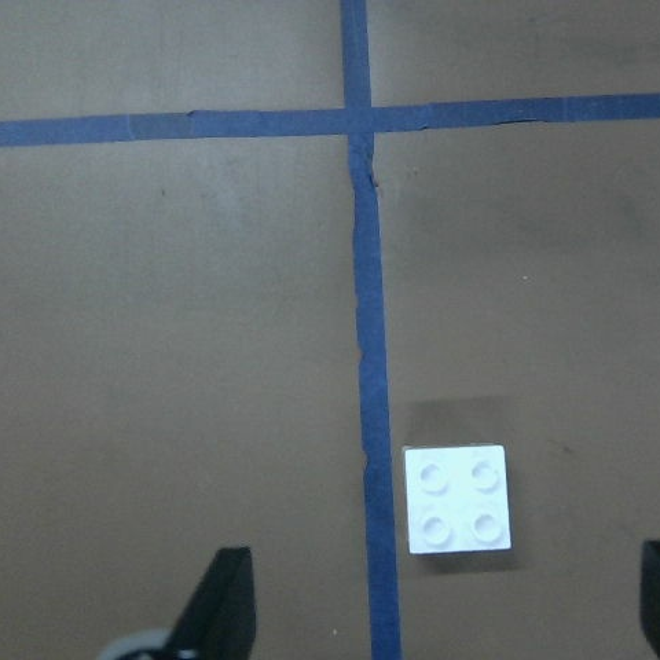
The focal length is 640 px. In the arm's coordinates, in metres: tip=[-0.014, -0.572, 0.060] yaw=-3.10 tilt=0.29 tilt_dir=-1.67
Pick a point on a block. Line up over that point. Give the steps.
Block: pixel (455, 484)
Going straight down, the gripper lands at: (429, 537)
Gap right in the picture: about 0.009 m
Gap up in the picture: about 0.017 m
Picture right, in the arm's axes = (cos(yaw), sin(yaw)) = (cos(-3.10), sin(-3.10)) = (-0.999, -0.042)
Picture up, in the arm's axes = (-sin(yaw), cos(yaw)) = (0.042, -0.999)
Move = gap right * picture right + gap up * picture up = 0.009 * (-0.999, -0.042) + 0.017 * (0.042, -0.999) = (-0.008, -0.017) m
Goal = tip + move = (-0.014, -0.572) + (-0.008, -0.017) = (-0.022, -0.589) m
Length of the move = sqrt((-0.008)^2 + (-0.017)^2) = 0.019 m
Already lined up (within 0.02 m)? 0.019 < 0.02, so yes
